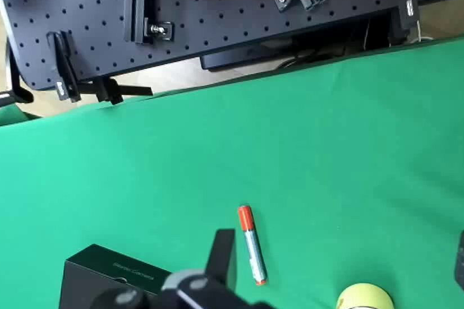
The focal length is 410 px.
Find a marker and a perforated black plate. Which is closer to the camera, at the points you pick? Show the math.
Marker: at (243, 211), depth: about 63.9 cm
Perforated black plate: at (221, 19), depth: about 57.6 cm
Compare the depths: 57.6 < 63.9
Closer to the camera: perforated black plate
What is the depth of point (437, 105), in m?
0.548
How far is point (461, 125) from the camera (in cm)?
54.9
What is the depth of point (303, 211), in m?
0.627
